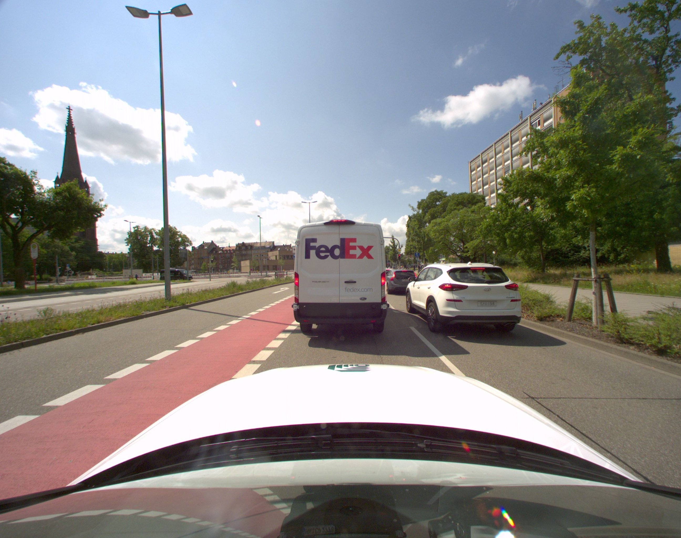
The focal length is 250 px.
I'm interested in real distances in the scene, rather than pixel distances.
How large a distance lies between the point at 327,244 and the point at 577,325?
5995mm

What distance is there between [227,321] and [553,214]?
9053 millimetres

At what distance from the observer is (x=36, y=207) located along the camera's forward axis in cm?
2194

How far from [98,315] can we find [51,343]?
2343mm

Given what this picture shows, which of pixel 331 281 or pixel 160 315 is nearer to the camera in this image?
pixel 331 281

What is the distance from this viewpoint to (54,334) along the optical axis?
5.84 meters

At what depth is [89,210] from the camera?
80.0ft

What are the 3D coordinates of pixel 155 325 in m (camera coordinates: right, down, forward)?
(-5.13, 1.54, 7.17)

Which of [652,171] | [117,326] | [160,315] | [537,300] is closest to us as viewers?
[652,171]

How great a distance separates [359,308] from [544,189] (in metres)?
5.09

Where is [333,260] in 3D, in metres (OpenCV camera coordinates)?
(-0.15, -0.17, 5.30)

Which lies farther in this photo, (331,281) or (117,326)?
(117,326)

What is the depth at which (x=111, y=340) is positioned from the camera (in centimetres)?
568

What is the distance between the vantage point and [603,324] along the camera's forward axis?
4.85 metres

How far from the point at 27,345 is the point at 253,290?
1171 cm

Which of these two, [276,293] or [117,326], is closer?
[117,326]

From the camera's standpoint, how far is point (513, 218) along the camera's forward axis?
670 inches

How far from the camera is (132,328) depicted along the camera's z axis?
6.78 metres

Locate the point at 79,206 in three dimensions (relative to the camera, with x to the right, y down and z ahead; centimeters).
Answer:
(-2398, -570, 2386)

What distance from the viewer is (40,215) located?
21477 mm

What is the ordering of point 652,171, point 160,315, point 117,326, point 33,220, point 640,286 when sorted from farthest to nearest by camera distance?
point 33,220, point 640,286, point 160,315, point 117,326, point 652,171

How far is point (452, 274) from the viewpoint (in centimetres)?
560

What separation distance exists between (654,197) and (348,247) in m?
16.5
